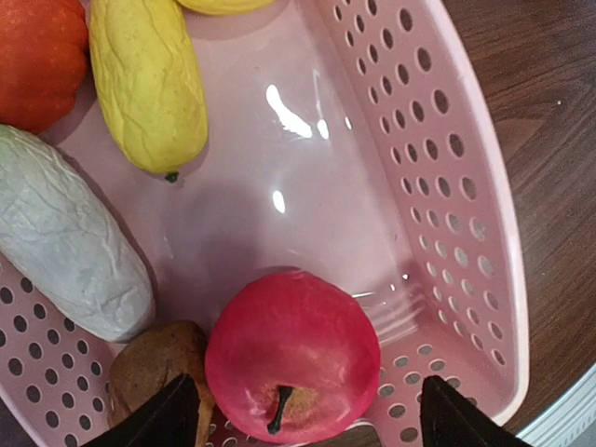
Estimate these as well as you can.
To land the fingertips on the red apple, translate the gripper 0.2 in left, 0.1 in up and 0.5 in forward.
